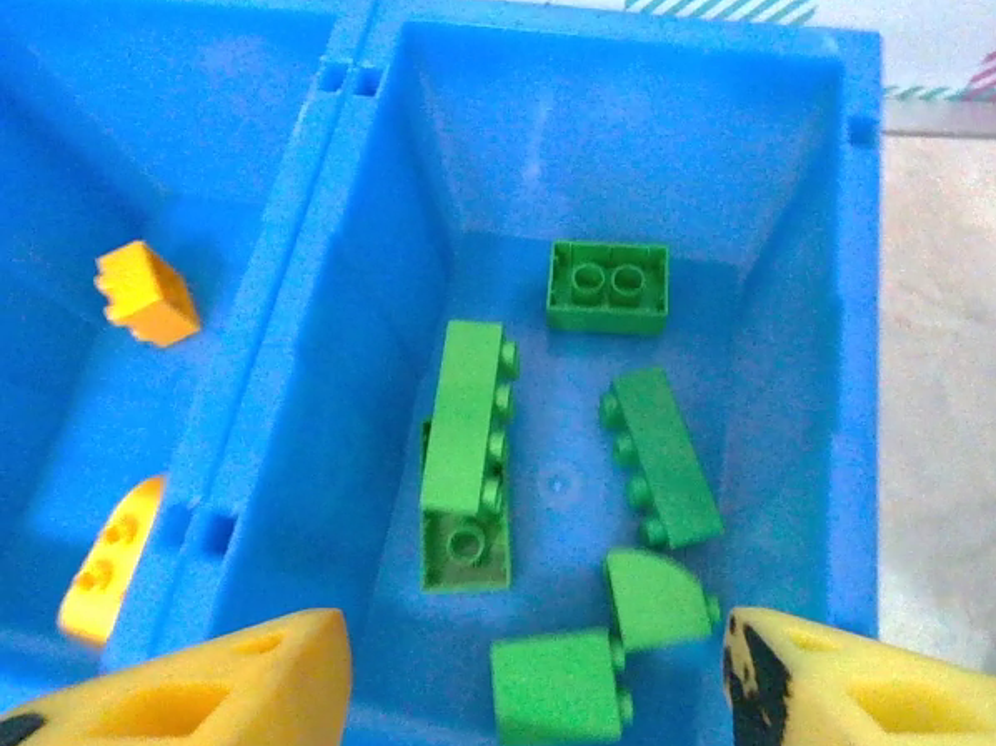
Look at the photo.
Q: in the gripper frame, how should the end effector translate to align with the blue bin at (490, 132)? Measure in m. 0.015 m to the left, then 0.054 m up.
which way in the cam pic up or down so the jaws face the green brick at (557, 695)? Down.
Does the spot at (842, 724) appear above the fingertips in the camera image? No.
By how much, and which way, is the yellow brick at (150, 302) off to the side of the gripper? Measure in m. 0.154 m to the left.
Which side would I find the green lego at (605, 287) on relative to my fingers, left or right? Right.
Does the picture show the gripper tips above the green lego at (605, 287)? No.
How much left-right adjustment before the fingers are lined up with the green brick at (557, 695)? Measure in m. 0.008 m to the right.
